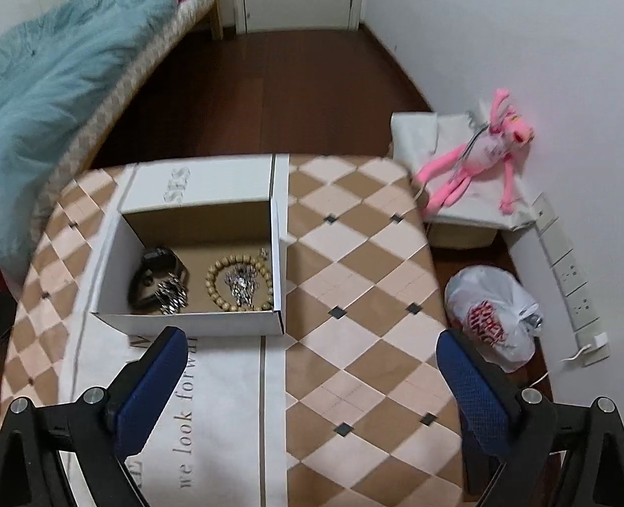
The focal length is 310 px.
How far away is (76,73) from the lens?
1.481 feet

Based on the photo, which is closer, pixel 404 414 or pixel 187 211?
pixel 404 414

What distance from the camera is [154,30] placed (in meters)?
0.762

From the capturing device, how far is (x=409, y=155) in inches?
32.18

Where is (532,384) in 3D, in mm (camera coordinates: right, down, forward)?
(602, 365, 627)

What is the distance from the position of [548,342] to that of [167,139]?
152.5cm

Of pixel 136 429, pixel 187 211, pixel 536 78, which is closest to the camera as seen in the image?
pixel 136 429

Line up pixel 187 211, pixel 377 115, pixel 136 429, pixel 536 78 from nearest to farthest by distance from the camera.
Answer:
pixel 136 429
pixel 187 211
pixel 536 78
pixel 377 115

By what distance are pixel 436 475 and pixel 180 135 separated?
53.15 inches

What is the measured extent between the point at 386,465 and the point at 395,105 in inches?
56.72

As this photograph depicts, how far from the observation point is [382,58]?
5.276 feet

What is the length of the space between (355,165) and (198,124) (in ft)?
3.381

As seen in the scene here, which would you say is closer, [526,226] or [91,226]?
[91,226]

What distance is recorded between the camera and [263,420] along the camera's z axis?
0.842ft

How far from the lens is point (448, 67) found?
94.8 centimetres

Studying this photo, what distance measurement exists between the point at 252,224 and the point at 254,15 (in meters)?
2.248

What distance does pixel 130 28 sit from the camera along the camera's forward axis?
61.8 centimetres

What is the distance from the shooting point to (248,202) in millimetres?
302

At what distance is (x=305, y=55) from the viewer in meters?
1.583

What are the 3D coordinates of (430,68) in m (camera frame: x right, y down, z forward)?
(0.520, -0.803, 1.094)

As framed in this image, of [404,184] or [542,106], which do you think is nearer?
[404,184]

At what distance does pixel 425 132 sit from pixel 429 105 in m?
0.466

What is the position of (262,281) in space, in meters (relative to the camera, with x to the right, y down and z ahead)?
(-0.053, 0.030, 0.331)
